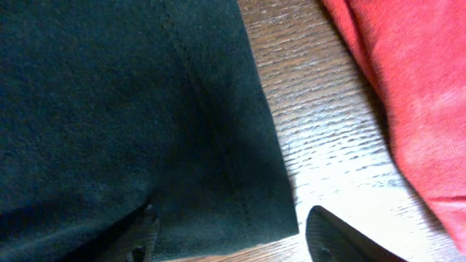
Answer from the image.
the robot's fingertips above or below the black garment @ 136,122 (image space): below
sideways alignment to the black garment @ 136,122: left: 3.5 centimetres
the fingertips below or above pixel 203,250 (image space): above
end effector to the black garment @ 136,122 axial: 1.0 centimetres
